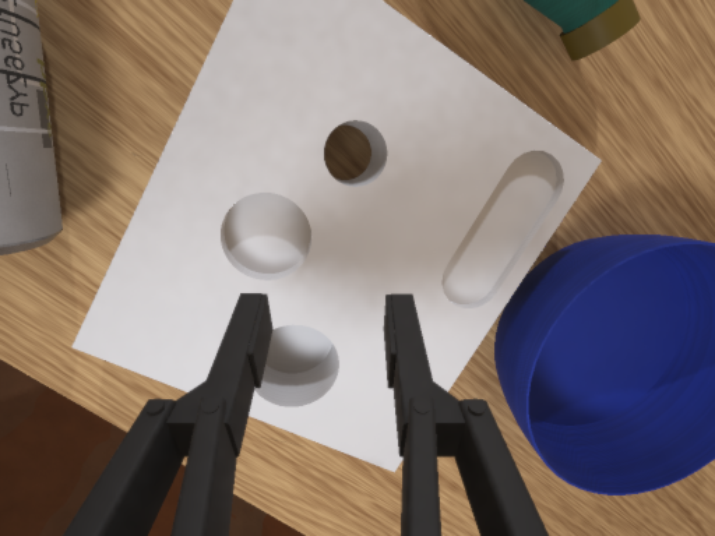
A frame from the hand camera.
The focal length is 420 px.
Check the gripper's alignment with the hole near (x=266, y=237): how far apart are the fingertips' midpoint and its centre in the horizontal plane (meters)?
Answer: 0.032
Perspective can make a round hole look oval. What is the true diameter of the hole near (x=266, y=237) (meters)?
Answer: 0.040
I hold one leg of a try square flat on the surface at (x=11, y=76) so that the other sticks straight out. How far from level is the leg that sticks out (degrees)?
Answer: 15
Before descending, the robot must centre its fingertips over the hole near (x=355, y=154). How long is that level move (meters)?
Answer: 0.060
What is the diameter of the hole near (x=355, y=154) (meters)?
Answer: 0.028
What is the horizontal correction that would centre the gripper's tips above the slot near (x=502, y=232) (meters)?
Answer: 0.089
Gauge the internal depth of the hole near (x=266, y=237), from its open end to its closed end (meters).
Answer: 0.010
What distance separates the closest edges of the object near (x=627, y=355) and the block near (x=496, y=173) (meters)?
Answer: 0.018
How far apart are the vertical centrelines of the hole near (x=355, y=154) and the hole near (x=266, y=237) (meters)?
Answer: 0.053
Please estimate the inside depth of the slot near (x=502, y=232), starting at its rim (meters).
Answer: 0.006
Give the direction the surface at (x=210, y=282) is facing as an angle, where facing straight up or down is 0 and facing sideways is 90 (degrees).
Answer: 0
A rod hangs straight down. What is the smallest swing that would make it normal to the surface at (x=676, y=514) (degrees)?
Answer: 0
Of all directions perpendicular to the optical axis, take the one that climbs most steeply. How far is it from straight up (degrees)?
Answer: 72
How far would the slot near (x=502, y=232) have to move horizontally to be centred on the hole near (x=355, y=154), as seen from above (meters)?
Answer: 0.080
